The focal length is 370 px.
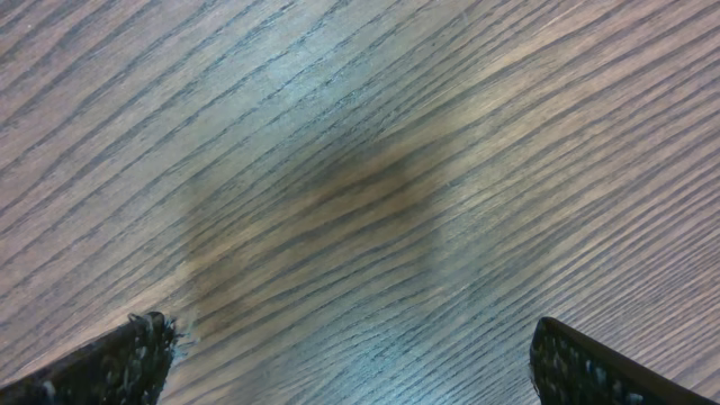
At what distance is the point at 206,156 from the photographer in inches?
5.50

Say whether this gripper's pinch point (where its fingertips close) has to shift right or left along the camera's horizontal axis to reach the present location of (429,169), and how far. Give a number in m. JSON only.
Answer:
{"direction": "right", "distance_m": 0.029}

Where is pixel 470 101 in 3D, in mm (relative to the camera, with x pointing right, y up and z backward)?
(45, 39, -143)

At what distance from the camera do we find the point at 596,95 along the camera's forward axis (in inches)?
5.74

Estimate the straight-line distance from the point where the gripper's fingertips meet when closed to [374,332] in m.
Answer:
0.063

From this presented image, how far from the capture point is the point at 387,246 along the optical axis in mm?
149

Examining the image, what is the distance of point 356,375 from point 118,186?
0.123 m

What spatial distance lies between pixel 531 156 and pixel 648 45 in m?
0.064

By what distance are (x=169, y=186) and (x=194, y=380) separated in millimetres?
82

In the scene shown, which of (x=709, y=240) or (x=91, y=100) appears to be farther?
(x=709, y=240)

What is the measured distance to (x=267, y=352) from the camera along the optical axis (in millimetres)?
152

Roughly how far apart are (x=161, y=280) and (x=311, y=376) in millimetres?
73

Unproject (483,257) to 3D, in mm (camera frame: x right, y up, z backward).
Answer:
(53, -23, -152)

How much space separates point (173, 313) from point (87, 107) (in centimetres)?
8.6

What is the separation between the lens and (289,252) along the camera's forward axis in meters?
0.147

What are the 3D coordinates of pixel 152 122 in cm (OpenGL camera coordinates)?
(-7.7, 3.0, -13.7)

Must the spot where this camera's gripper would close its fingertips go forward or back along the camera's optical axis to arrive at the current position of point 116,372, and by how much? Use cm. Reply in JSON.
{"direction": "back", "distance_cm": 2.4}

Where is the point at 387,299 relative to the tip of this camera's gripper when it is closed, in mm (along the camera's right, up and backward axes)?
(13, -6, -57)

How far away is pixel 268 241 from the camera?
14.6 cm

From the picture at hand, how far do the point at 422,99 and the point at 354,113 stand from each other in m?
0.027

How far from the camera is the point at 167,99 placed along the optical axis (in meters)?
0.136

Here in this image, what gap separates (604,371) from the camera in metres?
0.069

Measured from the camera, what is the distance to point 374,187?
0.145 m
